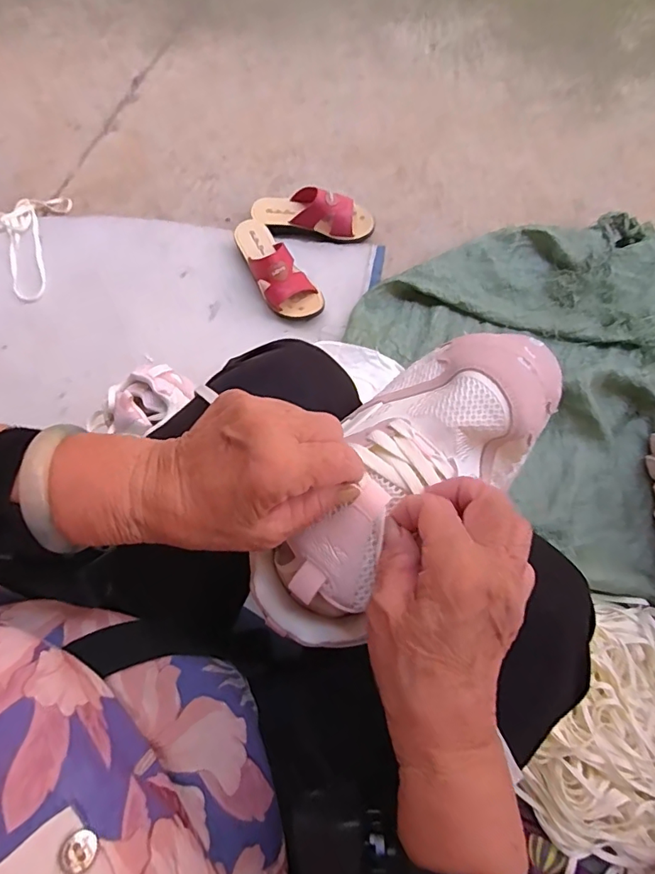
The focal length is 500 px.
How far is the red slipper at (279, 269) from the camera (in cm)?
89.4
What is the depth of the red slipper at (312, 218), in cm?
93.7
